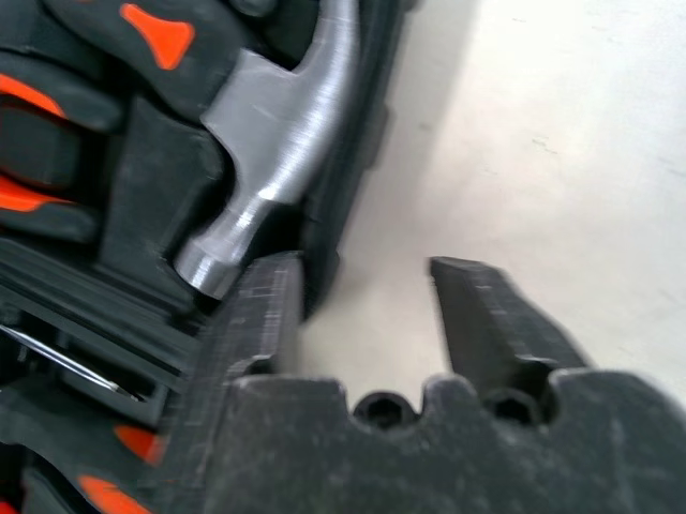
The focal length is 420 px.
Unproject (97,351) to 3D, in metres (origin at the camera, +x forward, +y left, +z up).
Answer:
(0.133, 0.076, -0.031)

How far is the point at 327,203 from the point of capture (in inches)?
4.52

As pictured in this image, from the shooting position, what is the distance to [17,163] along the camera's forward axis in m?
0.129

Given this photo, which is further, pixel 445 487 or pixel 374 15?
pixel 374 15

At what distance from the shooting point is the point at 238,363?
0.205 ft

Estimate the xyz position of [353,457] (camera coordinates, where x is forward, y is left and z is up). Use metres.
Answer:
(0.045, -0.002, -0.022)

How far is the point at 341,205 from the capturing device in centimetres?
11.4

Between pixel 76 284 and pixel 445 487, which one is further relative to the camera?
pixel 76 284

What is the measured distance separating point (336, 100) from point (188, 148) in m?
0.042

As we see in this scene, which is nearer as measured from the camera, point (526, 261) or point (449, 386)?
point (449, 386)

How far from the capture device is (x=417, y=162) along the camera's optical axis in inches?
4.48

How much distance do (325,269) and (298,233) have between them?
0.039ft

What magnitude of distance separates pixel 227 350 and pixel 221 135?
69 mm

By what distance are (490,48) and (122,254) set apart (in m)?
0.118

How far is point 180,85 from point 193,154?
0.064 feet

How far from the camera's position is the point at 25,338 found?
0.455 ft

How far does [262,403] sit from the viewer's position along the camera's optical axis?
5.1 cm

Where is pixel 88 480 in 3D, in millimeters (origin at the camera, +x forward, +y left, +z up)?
(126, 76, -68)

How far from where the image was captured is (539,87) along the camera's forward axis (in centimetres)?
10.7

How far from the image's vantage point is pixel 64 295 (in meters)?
0.131

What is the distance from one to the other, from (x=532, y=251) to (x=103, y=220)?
0.125m
